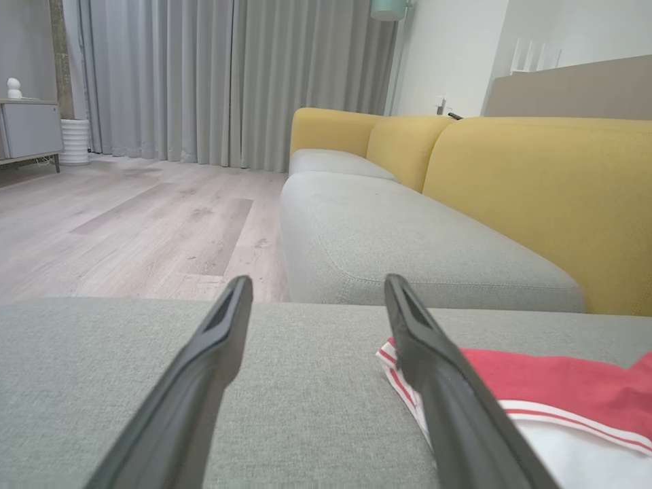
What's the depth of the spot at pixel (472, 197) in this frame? 121.7 centimetres
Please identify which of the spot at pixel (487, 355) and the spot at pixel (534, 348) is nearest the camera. the spot at pixel (487, 355)
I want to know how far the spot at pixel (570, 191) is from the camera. 80.1 centimetres
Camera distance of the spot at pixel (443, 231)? 77.8 centimetres
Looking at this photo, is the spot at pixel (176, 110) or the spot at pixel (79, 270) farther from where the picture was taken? the spot at pixel (176, 110)
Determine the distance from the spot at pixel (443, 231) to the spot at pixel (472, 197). 52.8 centimetres
